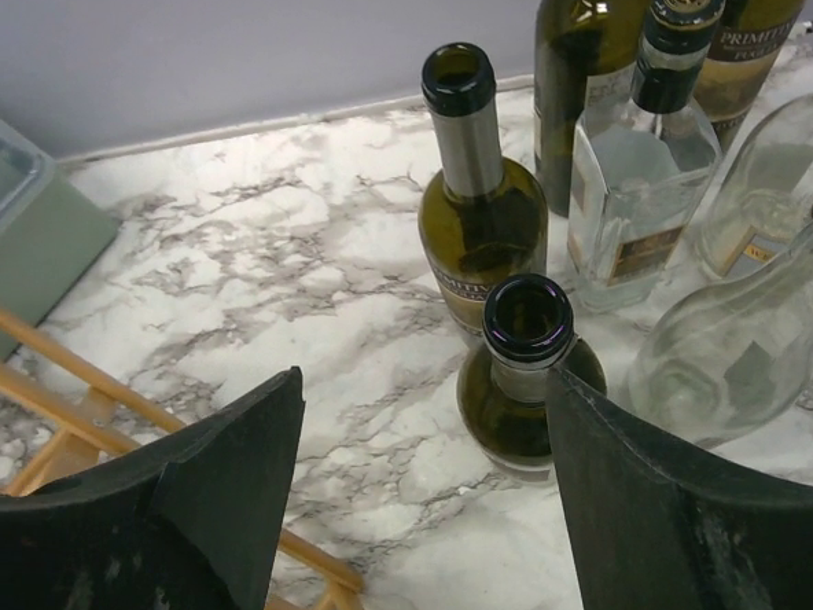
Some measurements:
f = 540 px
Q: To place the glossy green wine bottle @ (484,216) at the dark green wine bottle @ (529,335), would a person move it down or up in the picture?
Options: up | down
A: down
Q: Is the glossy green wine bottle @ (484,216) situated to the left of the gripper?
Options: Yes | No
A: No
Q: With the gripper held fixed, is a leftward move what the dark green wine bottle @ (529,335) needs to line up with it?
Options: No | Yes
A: Yes
